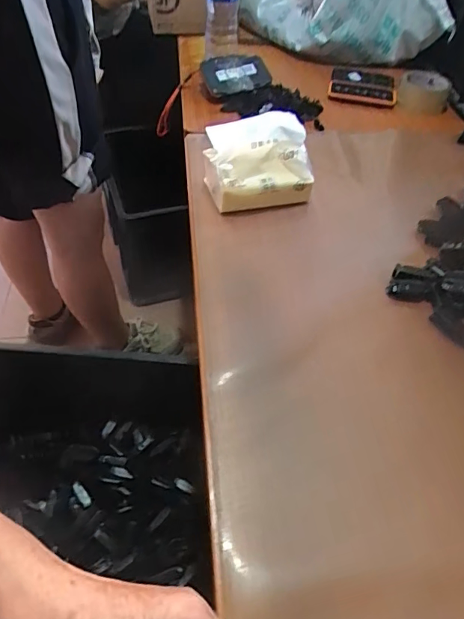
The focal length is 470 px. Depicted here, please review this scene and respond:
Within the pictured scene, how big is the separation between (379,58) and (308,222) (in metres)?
0.686

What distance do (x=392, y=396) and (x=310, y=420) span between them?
94 mm

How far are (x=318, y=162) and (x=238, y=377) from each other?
1.454ft

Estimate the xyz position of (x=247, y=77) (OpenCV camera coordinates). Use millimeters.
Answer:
(30, -450, 915)

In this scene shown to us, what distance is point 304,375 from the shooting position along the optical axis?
481 mm

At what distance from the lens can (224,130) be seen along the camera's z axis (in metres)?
0.700

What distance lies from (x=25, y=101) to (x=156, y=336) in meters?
0.679

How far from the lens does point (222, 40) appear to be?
1002 millimetres

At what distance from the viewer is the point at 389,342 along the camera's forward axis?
520 mm

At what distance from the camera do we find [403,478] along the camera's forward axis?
0.425 metres

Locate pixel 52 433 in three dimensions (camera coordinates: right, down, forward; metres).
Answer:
(-0.376, 0.260, 0.987)

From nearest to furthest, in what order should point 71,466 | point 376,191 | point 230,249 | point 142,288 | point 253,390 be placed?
point 253,390, point 230,249, point 376,191, point 71,466, point 142,288

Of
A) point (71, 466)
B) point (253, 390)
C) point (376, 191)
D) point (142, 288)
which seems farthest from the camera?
point (142, 288)

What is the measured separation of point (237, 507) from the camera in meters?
0.387

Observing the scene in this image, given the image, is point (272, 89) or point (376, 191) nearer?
point (376, 191)

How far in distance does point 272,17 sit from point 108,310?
0.836 meters

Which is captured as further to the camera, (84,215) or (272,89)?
(272,89)

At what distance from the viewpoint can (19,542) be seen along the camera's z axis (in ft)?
0.812

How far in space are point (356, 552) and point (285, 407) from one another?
0.137 meters

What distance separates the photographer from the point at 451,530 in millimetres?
394

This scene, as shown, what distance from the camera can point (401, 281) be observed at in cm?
56.3

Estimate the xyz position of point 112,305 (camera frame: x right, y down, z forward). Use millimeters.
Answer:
(-269, -9, 1062)

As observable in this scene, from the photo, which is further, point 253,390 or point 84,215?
point 84,215
